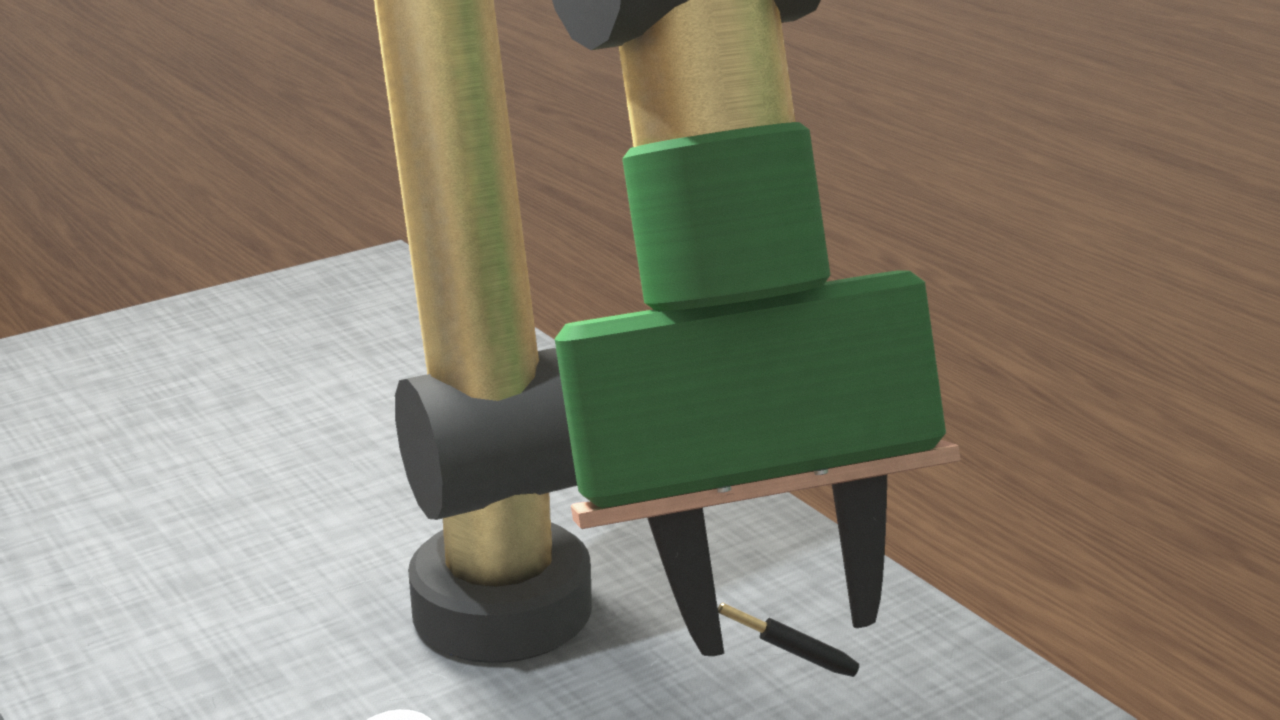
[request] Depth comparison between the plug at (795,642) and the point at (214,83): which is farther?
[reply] The point at (214,83).
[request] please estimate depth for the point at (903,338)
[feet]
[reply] 2.0 feet.
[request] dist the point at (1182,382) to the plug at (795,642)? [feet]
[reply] 7.3 feet.
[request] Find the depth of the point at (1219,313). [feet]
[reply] 9.6 feet.
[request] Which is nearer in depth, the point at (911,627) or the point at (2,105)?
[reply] The point at (911,627).
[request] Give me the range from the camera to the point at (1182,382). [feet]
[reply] 8.8 feet.
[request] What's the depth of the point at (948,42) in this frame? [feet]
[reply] 14.4 feet.
